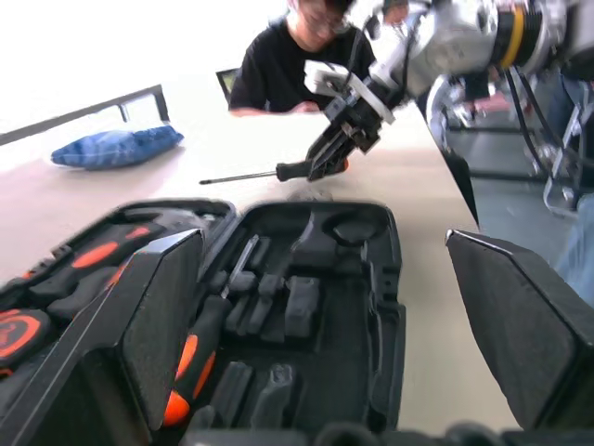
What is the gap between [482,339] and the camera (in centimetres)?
8.5

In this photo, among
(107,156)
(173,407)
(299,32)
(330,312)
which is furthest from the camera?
(299,32)

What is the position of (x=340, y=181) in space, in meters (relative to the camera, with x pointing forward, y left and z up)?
(0.453, -0.053, 0.053)

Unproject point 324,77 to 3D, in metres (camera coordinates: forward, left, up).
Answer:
(0.379, -0.028, 0.152)

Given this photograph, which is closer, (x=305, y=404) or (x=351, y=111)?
(x=305, y=404)

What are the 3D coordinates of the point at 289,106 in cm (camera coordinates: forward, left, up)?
(91.9, 2.0, 29.6)

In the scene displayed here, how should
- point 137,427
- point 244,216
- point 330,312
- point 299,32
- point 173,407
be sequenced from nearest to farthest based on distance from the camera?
1. point 137,427
2. point 173,407
3. point 330,312
4. point 244,216
5. point 299,32

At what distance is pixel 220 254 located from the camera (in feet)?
0.948

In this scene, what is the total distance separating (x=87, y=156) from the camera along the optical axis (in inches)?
23.78

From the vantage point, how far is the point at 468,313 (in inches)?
3.61

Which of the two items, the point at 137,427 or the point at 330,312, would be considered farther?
the point at 330,312

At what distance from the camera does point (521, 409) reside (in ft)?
0.233

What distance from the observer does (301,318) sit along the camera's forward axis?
22.1 cm

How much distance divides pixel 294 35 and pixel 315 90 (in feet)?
1.627

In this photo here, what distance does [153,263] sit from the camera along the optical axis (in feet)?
0.245

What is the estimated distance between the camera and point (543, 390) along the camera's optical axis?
0.065 meters

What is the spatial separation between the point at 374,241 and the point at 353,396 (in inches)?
5.25

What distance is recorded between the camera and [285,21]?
842 millimetres

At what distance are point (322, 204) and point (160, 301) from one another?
0.281m

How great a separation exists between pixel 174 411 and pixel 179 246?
13.0 cm

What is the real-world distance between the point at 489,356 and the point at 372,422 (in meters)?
0.102

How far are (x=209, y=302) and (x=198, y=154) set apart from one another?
43.2cm

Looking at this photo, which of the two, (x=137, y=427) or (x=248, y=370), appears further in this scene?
(x=248, y=370)
